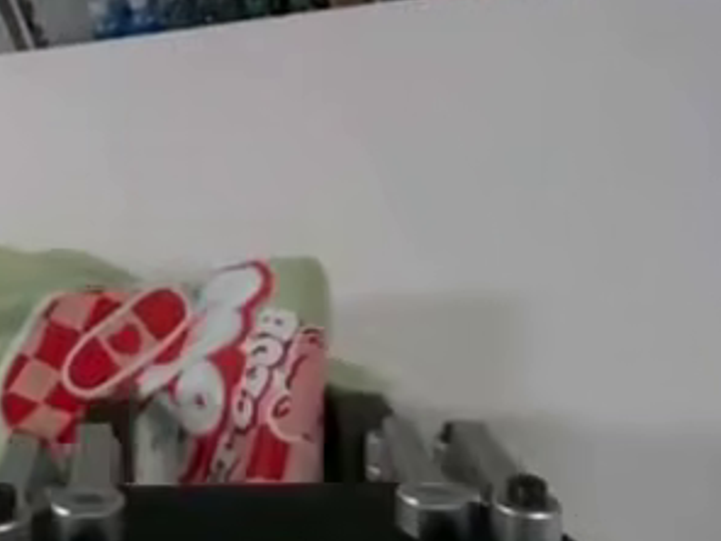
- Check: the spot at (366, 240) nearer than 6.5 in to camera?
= No.
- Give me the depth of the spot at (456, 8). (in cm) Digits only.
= 44.0
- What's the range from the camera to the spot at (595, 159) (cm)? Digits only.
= 32.3
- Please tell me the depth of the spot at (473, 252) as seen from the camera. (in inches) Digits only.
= 11.7
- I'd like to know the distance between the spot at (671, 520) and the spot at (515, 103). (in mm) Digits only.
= 200
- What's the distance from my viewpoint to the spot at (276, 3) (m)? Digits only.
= 1.282
